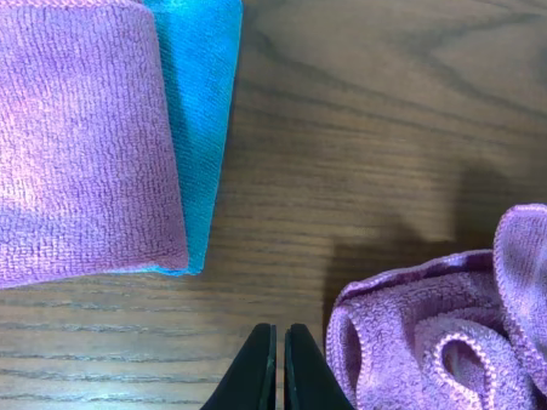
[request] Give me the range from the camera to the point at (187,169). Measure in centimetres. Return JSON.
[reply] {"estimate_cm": 17.7}
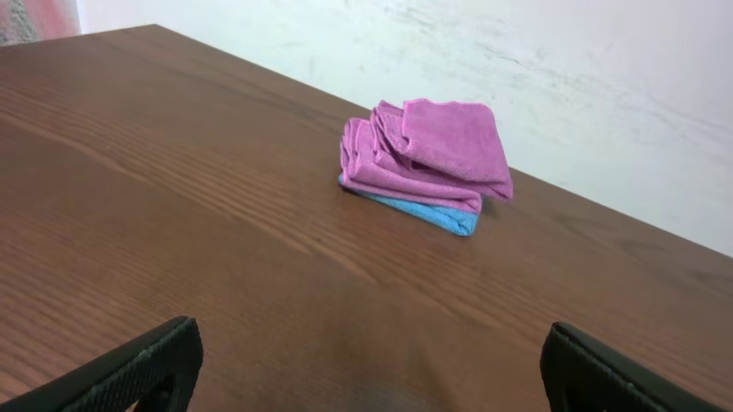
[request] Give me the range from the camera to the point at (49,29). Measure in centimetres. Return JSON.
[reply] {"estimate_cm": 70.1}
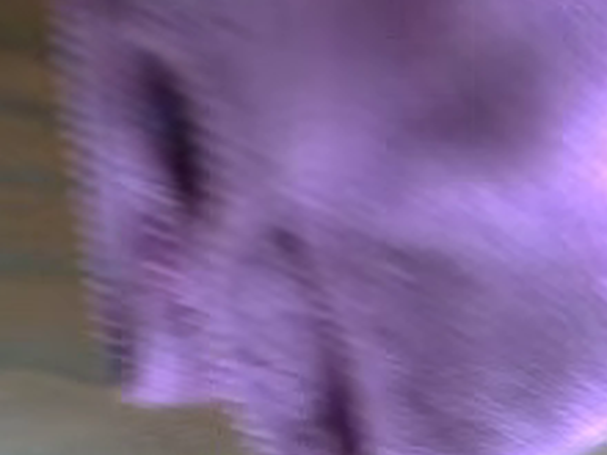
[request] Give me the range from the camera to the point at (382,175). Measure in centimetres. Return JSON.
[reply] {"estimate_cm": 13.0}
